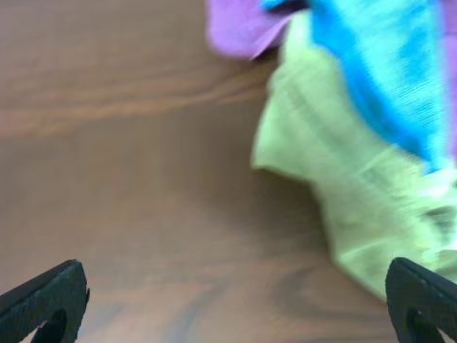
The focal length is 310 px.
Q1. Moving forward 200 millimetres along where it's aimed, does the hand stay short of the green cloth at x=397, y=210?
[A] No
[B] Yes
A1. [A] No

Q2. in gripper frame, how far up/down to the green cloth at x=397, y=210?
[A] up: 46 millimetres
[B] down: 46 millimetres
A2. [B] down: 46 millimetres

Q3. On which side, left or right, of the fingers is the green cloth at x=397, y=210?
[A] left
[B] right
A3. [B] right

